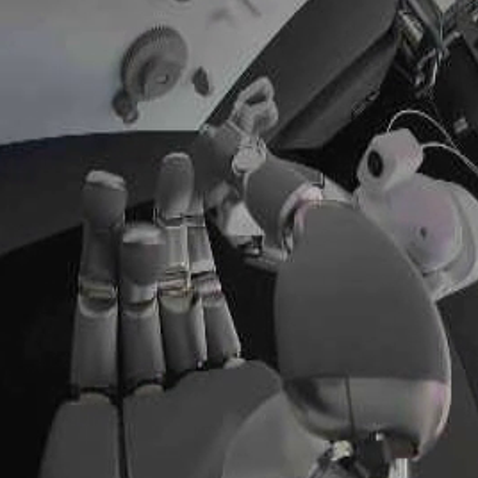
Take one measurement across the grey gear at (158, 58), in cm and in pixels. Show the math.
Real size ≈ 5.7 cm
Edges: (127, 90), (181, 35)
Apparent size = √((181 − 127)² + (90 − 35)²) = 77 px
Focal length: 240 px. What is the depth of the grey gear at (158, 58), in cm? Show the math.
Distance = focal length × real size / apparent size = 240 × 5.7 / 77 = 17.8 cm
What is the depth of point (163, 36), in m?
0.158
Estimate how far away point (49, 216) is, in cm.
24.3
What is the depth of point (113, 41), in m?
0.139
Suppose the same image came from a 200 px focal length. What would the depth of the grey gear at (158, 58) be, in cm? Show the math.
Distance = focal length × real size / apparent size = 200 × 5.7 / 77 = 14.8 cm
